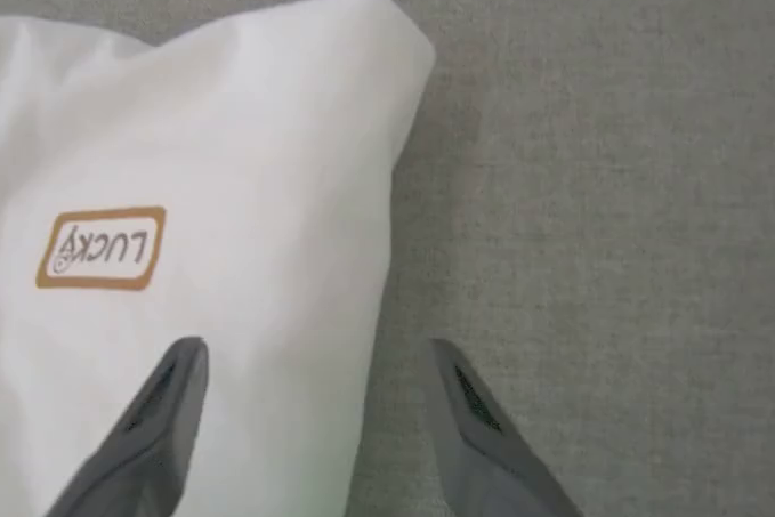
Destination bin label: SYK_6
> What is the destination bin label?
SYK_6
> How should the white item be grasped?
Pinch a fold or edge of the fabric gently and lift it slowly so it doesn't slip.
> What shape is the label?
A rounded rectangle
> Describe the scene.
A white, soft-looking fabric item with a small brown-bordered label lies on a grey woven surface. Two grey gripper fingers reach in from the bottom of the view, one over the white item and the other over the grey surface.
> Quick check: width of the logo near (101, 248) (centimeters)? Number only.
2.1
